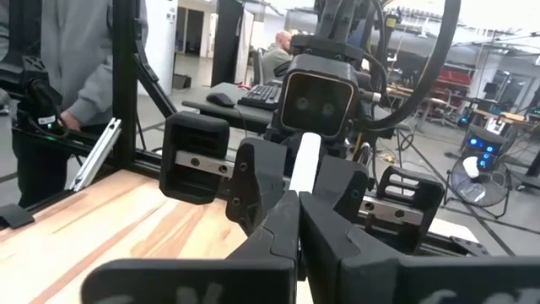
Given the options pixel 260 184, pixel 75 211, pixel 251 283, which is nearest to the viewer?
pixel 251 283

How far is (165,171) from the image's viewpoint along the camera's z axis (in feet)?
0.623

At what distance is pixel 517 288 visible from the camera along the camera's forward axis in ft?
0.120

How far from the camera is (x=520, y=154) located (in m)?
3.726

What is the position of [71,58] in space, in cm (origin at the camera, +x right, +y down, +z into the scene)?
(-47.6, -22.6, 64.8)

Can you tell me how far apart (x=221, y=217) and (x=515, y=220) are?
340.1cm

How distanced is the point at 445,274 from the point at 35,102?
799 millimetres

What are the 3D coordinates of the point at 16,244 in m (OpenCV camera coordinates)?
(-0.328, 0.117, 0.351)

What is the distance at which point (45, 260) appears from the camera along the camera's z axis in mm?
337

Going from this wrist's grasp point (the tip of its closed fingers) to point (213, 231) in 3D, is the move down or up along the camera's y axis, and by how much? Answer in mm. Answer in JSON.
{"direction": "down", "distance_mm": 110}

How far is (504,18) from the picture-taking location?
4015 mm

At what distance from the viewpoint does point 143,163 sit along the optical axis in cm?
58.3

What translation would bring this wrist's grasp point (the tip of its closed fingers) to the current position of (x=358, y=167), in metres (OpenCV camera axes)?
(0.043, -0.010, 0.059)

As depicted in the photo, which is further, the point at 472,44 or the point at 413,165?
the point at 472,44

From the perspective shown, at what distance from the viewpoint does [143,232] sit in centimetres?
41.5

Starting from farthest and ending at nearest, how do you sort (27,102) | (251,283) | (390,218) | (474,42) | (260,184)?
1. (474,42)
2. (27,102)
3. (390,218)
4. (260,184)
5. (251,283)

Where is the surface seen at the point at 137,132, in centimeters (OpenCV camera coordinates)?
(-29.1, -4.6, 59.4)

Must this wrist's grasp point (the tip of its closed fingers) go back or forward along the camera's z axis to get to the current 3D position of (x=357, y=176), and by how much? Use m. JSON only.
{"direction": "forward", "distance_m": 0.057}

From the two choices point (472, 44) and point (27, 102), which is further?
point (472, 44)

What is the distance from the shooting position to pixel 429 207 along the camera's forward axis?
174 mm

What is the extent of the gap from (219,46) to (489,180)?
11.385ft

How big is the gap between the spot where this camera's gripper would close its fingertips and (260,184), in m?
0.041

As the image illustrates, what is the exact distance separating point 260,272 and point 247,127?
0.925m

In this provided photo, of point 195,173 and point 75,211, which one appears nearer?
point 195,173

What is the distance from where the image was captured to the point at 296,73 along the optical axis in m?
0.177

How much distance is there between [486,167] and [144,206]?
3.464 meters

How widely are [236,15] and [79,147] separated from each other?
3490 millimetres
